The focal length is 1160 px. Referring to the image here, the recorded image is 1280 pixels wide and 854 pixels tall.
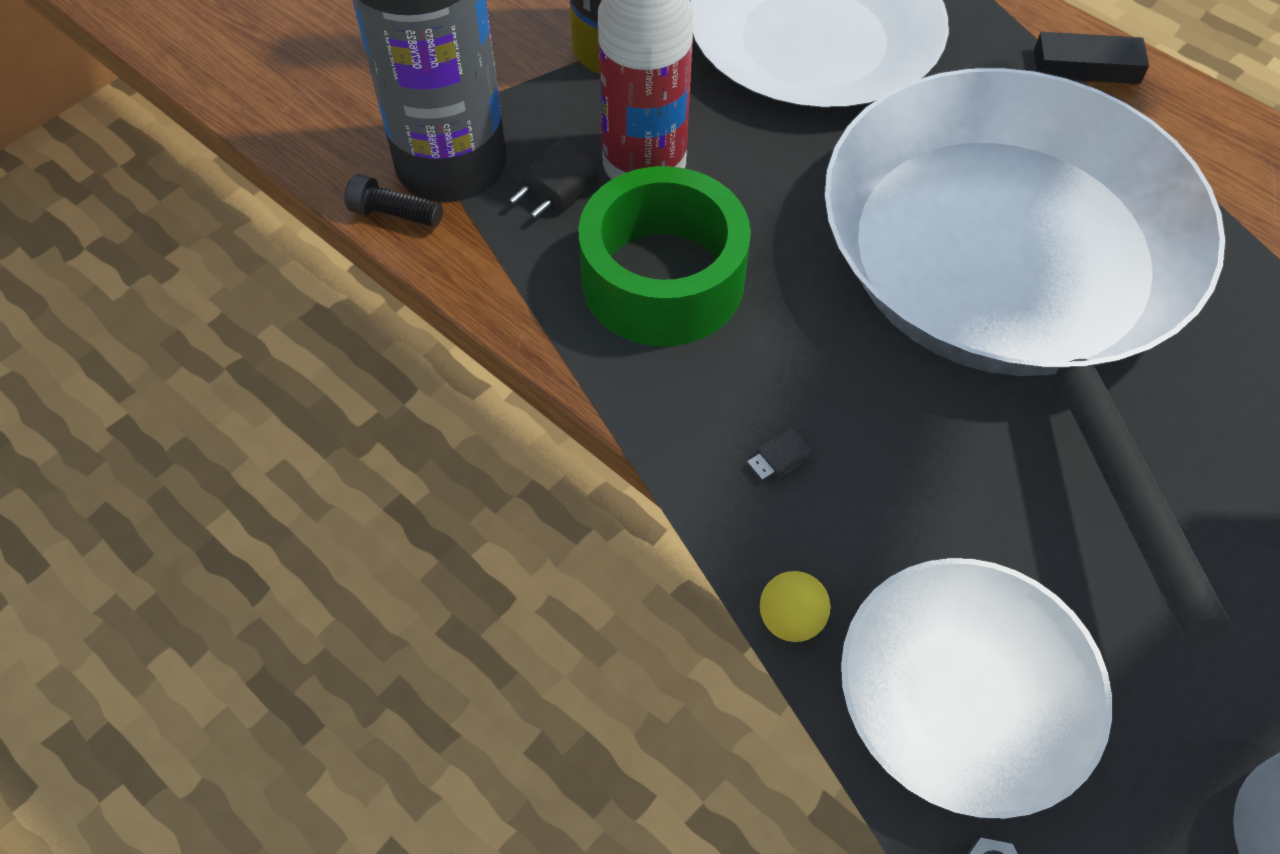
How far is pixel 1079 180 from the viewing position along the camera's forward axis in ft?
2.536

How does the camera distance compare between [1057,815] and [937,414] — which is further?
[937,414]

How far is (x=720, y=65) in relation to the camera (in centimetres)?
80.1

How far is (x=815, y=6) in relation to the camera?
0.863m

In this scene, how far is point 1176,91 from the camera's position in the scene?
2.703 ft

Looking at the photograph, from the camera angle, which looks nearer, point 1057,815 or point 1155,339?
point 1057,815

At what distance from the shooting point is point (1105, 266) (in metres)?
0.735

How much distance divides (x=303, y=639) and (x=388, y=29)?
0.964 meters

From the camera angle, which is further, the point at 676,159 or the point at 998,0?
the point at 998,0

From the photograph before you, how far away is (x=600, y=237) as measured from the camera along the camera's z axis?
68.9 centimetres

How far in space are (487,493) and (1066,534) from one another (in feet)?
3.289

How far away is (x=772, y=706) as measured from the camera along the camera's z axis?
139.3 cm

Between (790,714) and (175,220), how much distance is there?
1.185m

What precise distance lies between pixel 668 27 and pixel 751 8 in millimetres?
221

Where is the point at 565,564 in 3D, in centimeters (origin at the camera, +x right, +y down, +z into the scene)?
(-9.6, 17.7, 148.9)

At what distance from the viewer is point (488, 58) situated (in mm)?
700

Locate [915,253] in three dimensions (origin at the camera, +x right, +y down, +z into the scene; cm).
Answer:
(17.6, -11.1, 74.0)
